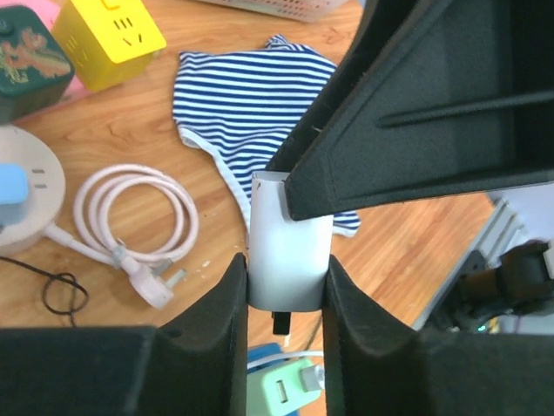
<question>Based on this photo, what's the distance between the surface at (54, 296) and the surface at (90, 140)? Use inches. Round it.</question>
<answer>6 inches</answer>
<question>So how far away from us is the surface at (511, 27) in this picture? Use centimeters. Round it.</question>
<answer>10 centimeters</answer>
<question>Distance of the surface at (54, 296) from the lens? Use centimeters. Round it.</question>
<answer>29 centimeters</answer>
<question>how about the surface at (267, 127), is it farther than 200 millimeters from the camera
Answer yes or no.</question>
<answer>yes</answer>
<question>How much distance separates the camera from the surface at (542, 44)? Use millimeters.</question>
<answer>99 millimeters</answer>
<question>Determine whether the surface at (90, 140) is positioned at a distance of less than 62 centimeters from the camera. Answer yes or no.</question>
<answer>yes</answer>
